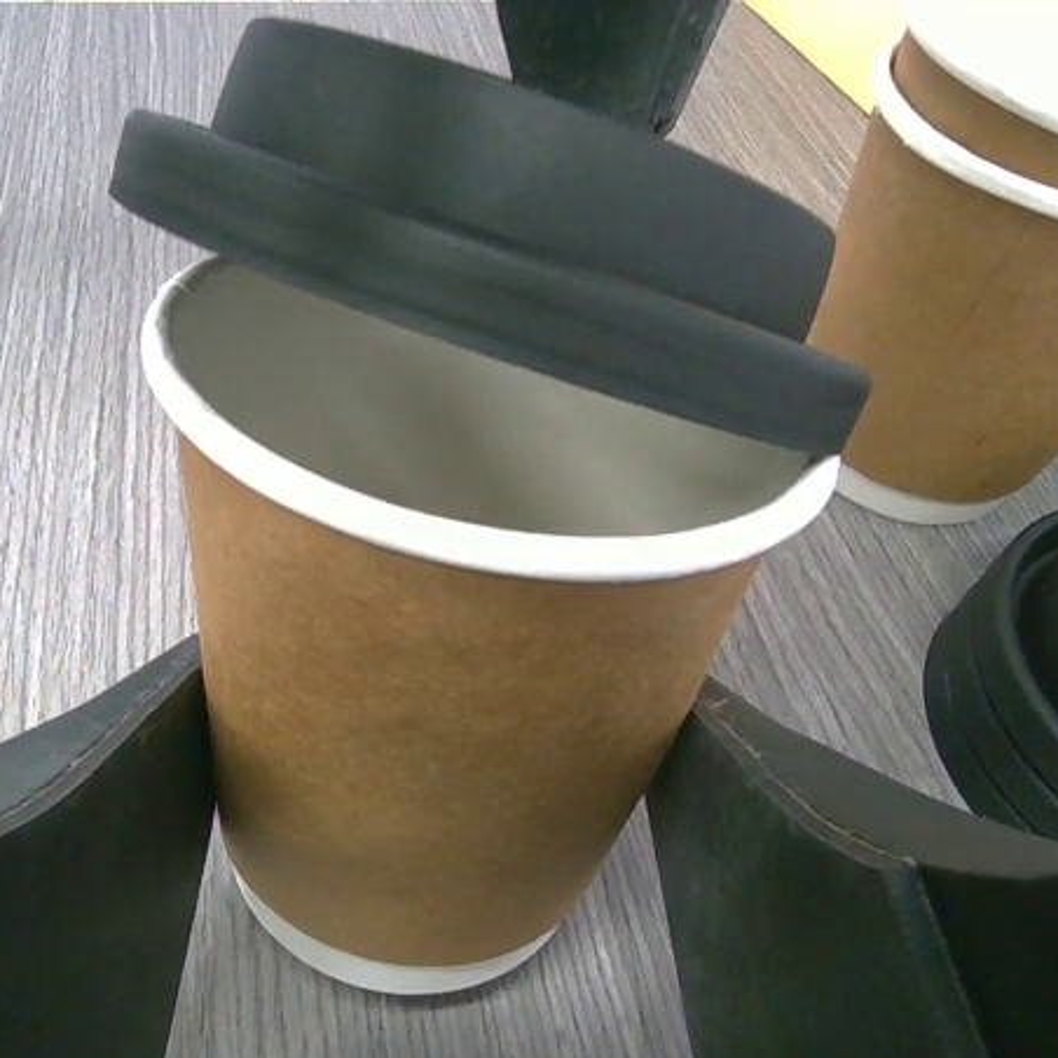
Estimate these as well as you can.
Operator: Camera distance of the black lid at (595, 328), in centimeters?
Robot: approximately 6.6 centimeters
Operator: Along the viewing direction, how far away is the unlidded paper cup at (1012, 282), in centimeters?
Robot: approximately 17.0 centimeters
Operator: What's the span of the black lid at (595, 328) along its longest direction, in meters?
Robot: approximately 0.066 meters
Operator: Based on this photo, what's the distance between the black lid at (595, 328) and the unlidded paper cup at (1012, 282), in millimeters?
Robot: approximately 146 millimeters
